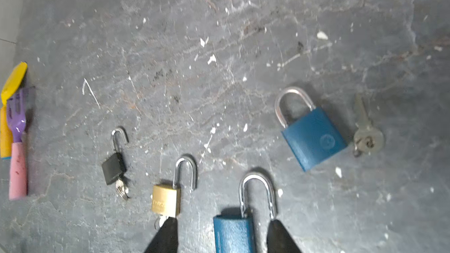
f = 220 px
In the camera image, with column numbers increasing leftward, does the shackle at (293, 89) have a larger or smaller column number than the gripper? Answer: smaller
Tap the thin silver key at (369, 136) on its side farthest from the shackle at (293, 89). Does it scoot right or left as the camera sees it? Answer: left
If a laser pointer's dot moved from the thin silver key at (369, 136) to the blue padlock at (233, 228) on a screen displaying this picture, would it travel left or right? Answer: left
